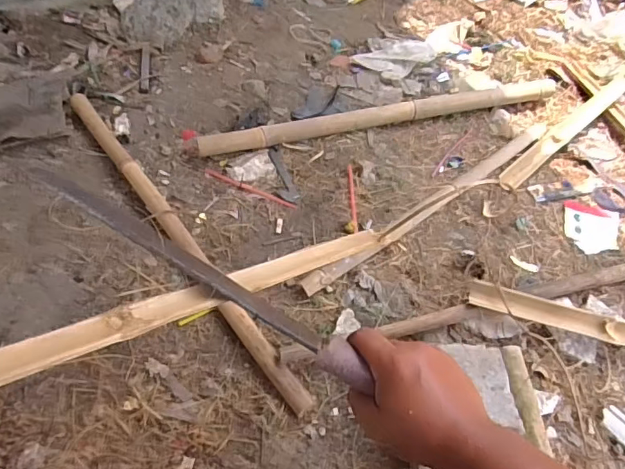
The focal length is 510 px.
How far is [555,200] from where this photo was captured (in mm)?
1110

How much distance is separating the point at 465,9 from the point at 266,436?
1.454 metres

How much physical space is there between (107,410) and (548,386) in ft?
2.319

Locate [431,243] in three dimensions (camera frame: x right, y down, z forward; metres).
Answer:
(0.240, 0.017, 1.019)

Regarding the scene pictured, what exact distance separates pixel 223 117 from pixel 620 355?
37.90 inches

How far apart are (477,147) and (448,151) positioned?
7.6 centimetres

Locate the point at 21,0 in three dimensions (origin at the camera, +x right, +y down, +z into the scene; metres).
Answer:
(-0.875, -0.704, 1.521)

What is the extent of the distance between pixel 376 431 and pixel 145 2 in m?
1.420

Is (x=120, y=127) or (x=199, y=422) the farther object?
(x=120, y=127)

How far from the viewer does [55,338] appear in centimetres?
32.6

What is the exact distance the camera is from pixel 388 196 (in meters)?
1.083

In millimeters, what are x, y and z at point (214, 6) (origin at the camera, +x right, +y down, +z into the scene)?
(-285, -663, 1473)

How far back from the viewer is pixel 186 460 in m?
0.763

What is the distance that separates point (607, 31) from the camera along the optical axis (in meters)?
1.543

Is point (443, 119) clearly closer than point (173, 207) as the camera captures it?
No

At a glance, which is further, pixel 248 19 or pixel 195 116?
pixel 248 19

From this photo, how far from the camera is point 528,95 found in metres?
1.284

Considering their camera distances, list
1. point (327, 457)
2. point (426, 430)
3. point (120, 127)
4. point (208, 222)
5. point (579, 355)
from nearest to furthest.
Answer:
1. point (426, 430)
2. point (327, 457)
3. point (579, 355)
4. point (208, 222)
5. point (120, 127)

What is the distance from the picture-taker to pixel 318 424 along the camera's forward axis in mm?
797

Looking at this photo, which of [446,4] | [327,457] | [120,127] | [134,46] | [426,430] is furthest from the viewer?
[446,4]

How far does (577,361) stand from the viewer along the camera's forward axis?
2.824ft

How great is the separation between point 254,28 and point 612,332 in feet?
3.891

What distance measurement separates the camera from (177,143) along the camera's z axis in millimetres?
1184
